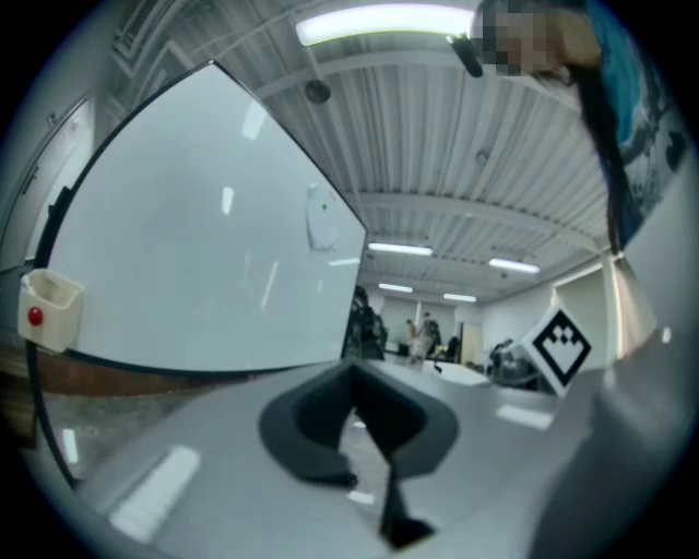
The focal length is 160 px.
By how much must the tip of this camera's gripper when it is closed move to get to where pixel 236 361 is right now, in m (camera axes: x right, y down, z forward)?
(-0.377, 0.212, 0.318)

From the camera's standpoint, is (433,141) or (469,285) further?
(469,285)

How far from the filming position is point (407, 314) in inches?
213.58

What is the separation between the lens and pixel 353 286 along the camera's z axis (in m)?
1.039

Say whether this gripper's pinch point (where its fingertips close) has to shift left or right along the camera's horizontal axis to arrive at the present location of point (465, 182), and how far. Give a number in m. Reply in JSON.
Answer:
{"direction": "right", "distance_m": 1.489}

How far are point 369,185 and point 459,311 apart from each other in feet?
17.194

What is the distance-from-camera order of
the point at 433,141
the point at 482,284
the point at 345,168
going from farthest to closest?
the point at 482,284 > the point at 345,168 > the point at 433,141

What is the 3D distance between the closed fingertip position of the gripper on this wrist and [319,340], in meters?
0.730

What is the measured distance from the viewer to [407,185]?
2.072 metres

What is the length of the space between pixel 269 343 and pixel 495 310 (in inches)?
255.63

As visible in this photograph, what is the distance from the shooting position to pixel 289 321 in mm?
618

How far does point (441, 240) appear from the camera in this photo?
3.179 meters

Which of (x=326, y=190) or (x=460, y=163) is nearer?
(x=326, y=190)

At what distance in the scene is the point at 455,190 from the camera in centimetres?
191.0

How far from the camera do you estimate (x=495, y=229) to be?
2.323m

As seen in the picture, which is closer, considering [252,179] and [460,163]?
[252,179]

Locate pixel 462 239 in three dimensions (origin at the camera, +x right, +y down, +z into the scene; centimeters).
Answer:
(223.0, -79.4, 293.2)

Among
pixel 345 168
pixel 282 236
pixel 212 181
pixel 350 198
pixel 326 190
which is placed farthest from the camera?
pixel 350 198

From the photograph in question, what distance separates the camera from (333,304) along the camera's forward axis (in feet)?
2.828

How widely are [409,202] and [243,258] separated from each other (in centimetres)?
236.9

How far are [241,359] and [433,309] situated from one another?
5880 mm

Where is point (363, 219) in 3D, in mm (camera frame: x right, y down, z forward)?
(212, -1161, 3135)

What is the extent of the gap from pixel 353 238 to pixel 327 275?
1.105 ft

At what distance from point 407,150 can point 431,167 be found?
38.3 cm

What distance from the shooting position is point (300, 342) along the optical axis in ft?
2.195

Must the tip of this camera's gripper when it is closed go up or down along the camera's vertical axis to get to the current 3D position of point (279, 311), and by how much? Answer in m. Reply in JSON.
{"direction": "down", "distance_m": 0.068}

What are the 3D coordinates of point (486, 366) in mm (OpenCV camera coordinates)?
(4640, 3040, 4363)
